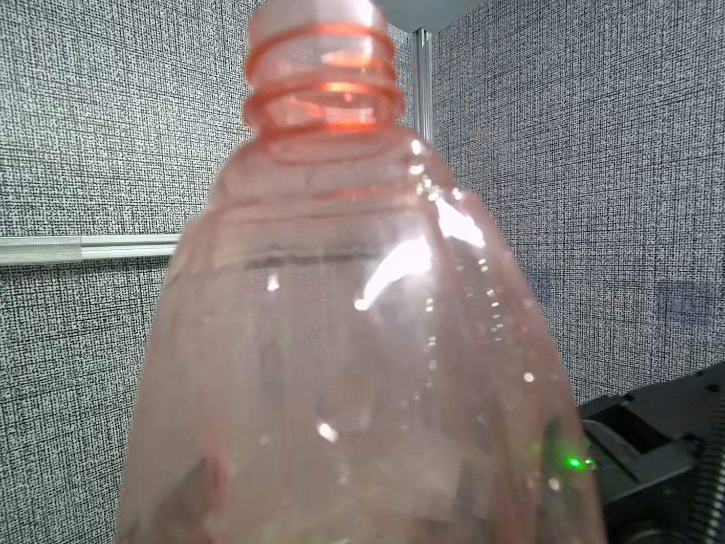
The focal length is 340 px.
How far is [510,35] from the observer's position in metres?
0.71

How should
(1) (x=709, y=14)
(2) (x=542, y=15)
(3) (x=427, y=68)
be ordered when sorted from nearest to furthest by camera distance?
(1) (x=709, y=14), (2) (x=542, y=15), (3) (x=427, y=68)

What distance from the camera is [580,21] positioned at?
0.63 meters

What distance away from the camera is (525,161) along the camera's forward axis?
712 millimetres

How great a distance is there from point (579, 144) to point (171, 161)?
69.9 cm

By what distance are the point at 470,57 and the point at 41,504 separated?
3.439 ft

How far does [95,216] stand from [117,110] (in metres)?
0.14

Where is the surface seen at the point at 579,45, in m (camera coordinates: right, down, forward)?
(0.389, -0.381, 0.632)

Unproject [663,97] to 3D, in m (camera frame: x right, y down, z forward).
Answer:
(0.474, -0.259, 0.559)

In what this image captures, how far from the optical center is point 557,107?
0.66 m

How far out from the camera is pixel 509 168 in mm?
738

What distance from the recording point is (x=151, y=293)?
1.615 ft

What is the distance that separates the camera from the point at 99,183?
0.44 metres

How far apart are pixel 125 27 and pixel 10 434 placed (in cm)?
51.2

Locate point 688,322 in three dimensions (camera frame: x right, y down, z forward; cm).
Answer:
(51.2, 7.4, 55.5)

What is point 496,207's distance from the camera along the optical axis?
2.500 ft

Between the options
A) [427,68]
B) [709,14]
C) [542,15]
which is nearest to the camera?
[709,14]

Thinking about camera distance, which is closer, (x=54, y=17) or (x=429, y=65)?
(x=54, y=17)

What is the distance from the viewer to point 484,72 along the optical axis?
76.0 cm

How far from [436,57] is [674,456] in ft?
2.96

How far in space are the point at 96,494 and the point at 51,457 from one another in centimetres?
8.0

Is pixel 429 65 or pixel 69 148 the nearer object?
pixel 69 148

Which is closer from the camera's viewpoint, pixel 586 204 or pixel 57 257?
pixel 57 257
